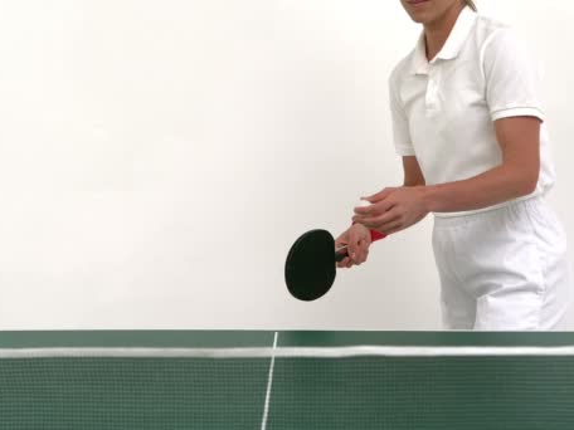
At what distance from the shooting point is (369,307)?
3.20 metres

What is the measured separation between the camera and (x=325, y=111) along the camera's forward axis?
10.1ft

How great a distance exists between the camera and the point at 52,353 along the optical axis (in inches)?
63.7

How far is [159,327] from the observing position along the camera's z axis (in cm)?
316

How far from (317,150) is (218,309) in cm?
70

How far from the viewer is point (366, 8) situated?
3.08m

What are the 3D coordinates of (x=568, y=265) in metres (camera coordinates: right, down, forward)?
(0.68, 0.12, 2.04)

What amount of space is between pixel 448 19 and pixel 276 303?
1447mm

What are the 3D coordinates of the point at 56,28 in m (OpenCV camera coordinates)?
(-0.81, -0.66, 2.96)

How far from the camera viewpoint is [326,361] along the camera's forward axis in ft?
5.13

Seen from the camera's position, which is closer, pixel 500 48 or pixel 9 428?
pixel 9 428

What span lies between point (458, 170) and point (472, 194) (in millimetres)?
228

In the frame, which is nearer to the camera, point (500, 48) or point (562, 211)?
point (500, 48)

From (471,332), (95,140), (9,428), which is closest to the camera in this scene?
(9,428)

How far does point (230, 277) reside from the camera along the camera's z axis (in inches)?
124

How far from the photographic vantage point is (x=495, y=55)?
6.24 feet

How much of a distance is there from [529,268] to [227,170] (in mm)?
1402

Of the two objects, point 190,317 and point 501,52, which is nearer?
point 501,52

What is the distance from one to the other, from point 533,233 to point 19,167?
184 cm

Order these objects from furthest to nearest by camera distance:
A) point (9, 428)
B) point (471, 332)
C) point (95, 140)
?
1. point (95, 140)
2. point (471, 332)
3. point (9, 428)

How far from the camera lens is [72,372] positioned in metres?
1.55

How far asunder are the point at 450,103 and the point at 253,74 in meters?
1.19

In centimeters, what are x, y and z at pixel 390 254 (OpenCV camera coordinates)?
(39, 15, 317)
